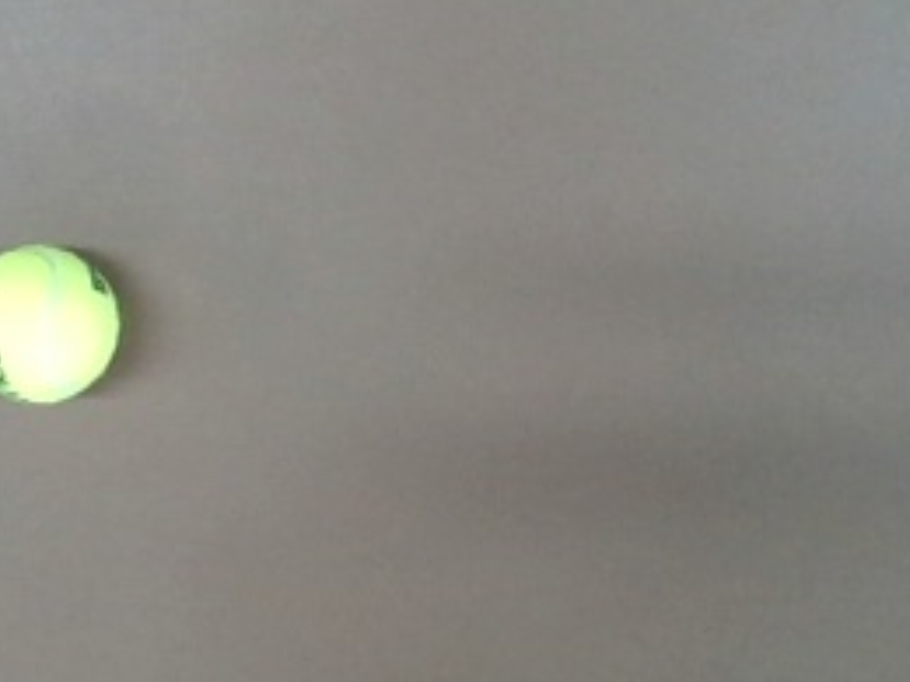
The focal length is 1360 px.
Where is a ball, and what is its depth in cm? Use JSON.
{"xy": [40, 316], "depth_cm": 56.3}
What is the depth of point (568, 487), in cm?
62.9
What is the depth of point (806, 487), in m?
0.630
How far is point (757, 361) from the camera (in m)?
0.623
